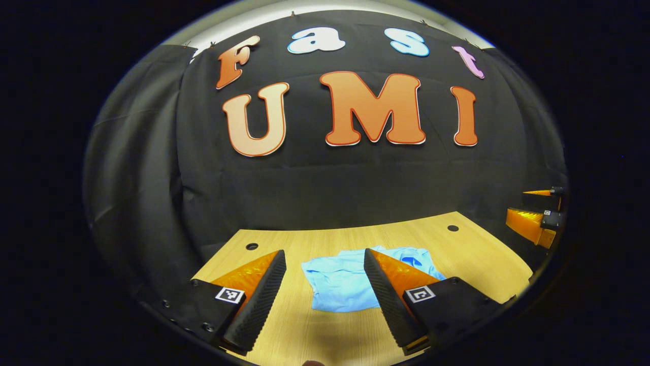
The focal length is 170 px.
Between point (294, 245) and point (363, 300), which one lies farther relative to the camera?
point (294, 245)

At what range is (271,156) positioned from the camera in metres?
0.563

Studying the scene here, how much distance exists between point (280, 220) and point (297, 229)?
87mm

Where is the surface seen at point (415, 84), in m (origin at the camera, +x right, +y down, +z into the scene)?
(0.335, -0.428, 0.414)

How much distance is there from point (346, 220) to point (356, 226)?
63mm

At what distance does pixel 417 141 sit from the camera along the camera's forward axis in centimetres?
49.3

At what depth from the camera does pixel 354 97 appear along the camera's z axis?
1.525 feet

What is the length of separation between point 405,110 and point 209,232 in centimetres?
100.7

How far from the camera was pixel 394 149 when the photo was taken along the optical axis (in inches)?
20.81

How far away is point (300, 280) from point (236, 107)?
2.382ft

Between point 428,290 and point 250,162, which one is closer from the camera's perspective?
point 428,290

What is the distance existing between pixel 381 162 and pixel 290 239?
19.33 inches

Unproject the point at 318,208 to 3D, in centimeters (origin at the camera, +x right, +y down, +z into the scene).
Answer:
(-2.3, 9.7, 63.7)

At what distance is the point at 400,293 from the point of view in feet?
0.230

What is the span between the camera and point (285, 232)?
68.0cm

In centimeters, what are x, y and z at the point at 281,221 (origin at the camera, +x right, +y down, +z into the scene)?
(-18.5, 16.9, 66.5)

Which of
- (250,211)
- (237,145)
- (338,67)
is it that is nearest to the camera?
(338,67)

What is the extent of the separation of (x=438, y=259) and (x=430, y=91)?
26.23 inches

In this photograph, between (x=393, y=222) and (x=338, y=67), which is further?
(x=393, y=222)

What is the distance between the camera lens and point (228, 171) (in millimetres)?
589

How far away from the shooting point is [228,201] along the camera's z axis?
62.7 cm

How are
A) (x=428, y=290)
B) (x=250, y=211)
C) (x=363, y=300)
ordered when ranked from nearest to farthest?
(x=428, y=290) < (x=363, y=300) < (x=250, y=211)

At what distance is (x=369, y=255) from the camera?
5.12 inches
